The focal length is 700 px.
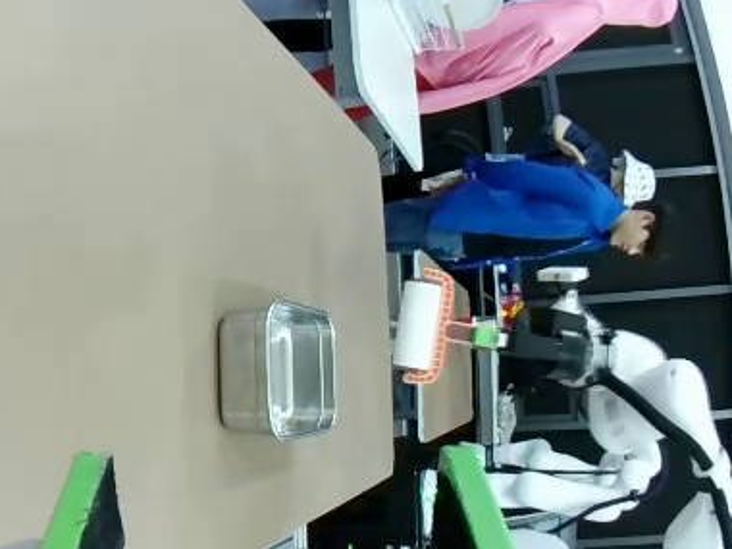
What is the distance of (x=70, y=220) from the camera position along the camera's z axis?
1.416 feet

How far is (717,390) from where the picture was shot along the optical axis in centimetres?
440.2

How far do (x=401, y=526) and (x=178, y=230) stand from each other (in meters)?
1.649

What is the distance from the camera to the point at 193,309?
0.583 m

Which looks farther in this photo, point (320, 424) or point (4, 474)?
point (320, 424)

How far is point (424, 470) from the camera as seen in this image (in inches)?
81.12

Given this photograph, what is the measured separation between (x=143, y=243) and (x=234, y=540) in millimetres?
292

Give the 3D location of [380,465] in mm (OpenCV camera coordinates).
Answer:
(28, 314, 1127)

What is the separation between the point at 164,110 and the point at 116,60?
0.072 metres

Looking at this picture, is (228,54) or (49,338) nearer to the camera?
(49,338)

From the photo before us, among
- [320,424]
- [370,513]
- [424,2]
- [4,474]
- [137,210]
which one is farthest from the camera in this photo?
[370,513]

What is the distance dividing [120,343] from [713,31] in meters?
5.044

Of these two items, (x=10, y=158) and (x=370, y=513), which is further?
(x=370, y=513)

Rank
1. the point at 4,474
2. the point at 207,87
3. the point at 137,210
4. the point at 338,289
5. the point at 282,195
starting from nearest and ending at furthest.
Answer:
the point at 4,474 → the point at 137,210 → the point at 207,87 → the point at 282,195 → the point at 338,289

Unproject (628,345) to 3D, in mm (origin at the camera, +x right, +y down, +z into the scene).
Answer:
(379, 99, 955)

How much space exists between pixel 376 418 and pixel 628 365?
410mm

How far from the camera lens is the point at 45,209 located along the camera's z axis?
40.6 cm

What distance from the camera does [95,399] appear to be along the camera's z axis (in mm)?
439

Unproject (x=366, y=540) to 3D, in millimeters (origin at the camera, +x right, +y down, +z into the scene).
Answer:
(18, 804, 2022)

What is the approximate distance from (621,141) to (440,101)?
3005mm

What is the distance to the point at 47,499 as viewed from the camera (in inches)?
15.01

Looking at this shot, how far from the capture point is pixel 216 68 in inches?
26.12

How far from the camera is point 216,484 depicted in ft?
1.934
